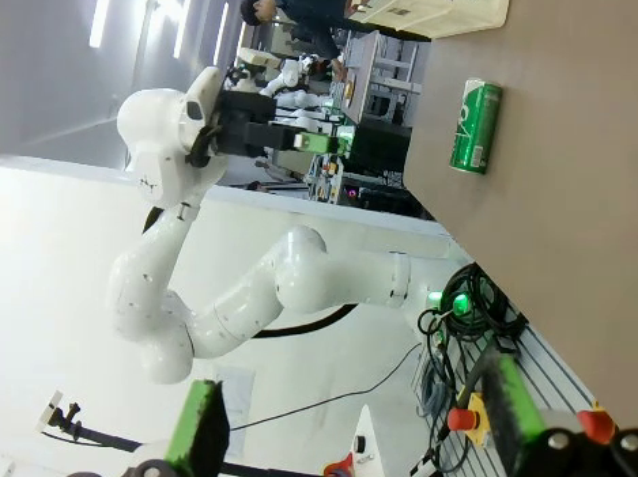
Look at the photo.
How far apart, point to point, are the can at (476, 125) and the point at (101, 120)? I need it in centimeters. Format: JSON
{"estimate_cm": 307.3}
From the camera, how far is the can at (476, 125)? I need it in centimeters. Format: JSON
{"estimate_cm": 64.2}
am i right that the point at (585, 200) is further from camera than the point at (313, 363)
Format: JSON
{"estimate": false}
What's farther from the viewpoint: the point at (445, 272) or the point at (524, 417)? Format: JSON
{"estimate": "point at (445, 272)"}
How far from the camera would you say the point at (366, 457) is? I need it in centimeters. Format: JSON
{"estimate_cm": 111.6}
